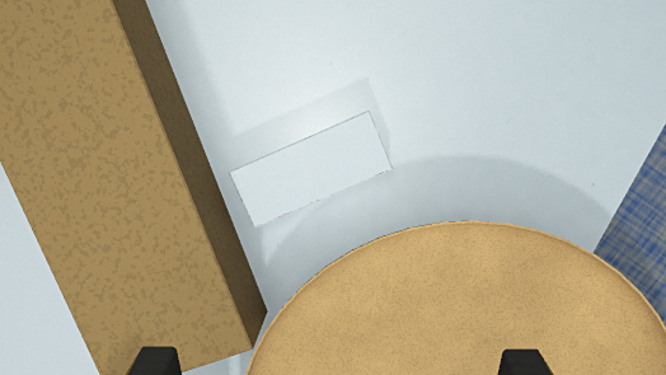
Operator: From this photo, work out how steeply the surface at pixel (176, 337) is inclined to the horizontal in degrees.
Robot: 0
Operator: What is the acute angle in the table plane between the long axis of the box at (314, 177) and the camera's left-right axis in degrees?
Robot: 23
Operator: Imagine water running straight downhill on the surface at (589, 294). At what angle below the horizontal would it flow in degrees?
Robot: 27
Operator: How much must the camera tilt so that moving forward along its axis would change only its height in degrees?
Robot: 5
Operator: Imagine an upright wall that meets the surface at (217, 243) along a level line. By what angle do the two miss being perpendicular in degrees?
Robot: 90
